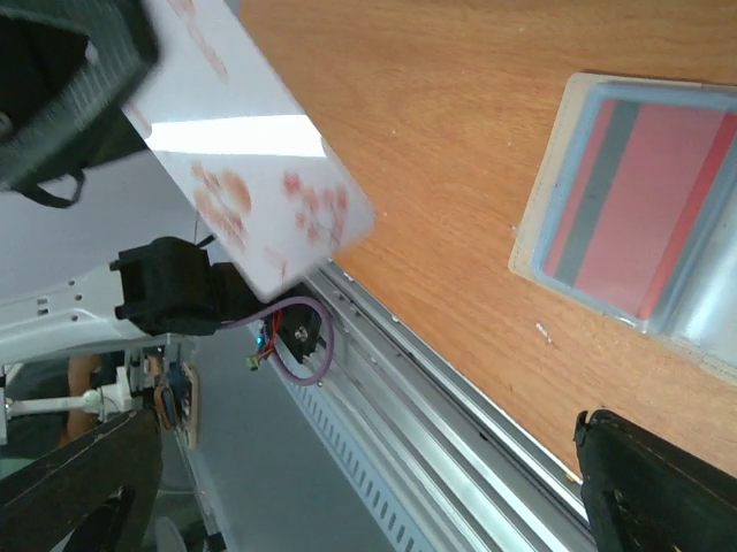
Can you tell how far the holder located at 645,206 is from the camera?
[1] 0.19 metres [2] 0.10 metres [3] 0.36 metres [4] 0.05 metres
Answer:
1
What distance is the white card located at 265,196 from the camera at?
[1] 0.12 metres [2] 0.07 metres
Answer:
1
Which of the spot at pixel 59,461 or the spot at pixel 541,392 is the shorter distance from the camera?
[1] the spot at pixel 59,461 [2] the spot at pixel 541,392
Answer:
1
